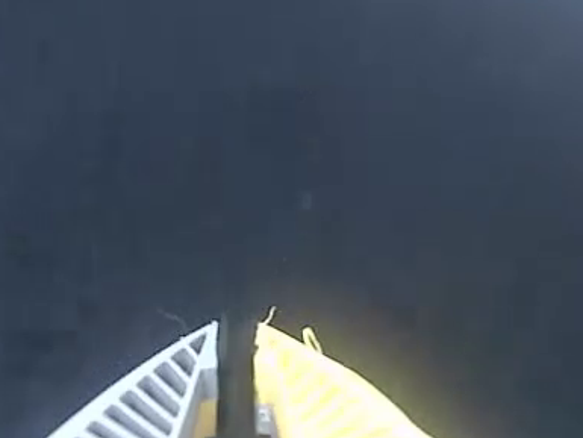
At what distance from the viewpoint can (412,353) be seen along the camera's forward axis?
0.771 ft

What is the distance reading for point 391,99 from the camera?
316 mm

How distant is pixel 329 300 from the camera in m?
0.240

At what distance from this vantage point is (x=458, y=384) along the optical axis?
0.232 meters

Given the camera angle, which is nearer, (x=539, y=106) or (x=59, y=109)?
(x=59, y=109)

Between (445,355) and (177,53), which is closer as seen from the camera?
(445,355)

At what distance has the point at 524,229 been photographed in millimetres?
285

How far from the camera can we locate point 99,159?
256 millimetres

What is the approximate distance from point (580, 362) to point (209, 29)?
0.209 metres

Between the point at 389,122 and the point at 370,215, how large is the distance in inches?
2.25

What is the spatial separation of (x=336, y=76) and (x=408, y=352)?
0.139m

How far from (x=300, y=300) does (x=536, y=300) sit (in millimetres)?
95

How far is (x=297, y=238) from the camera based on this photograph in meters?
0.254

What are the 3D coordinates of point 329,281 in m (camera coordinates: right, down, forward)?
(0.014, 0.022, 0.246)

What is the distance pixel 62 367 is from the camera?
0.205m

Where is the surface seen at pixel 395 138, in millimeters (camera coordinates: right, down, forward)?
(45, -35, 301)

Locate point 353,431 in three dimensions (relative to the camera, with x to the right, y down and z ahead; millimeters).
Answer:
(9, 31, 98)

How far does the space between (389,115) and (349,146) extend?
3.1 cm

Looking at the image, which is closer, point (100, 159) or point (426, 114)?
point (100, 159)

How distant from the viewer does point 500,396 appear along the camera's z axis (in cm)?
23.3

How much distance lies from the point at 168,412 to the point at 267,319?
12.0 cm
